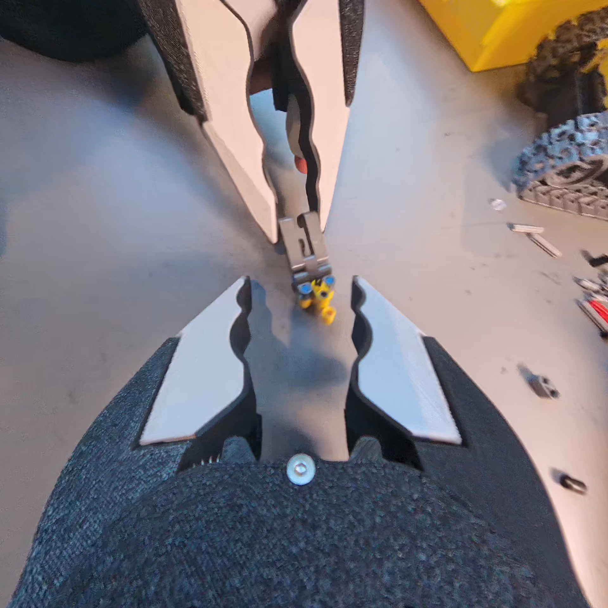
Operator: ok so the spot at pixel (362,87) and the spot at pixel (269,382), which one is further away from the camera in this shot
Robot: The spot at pixel (362,87)
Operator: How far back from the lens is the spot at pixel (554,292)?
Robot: 7.3 inches
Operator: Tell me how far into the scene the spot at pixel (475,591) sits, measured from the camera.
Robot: 1.5 inches
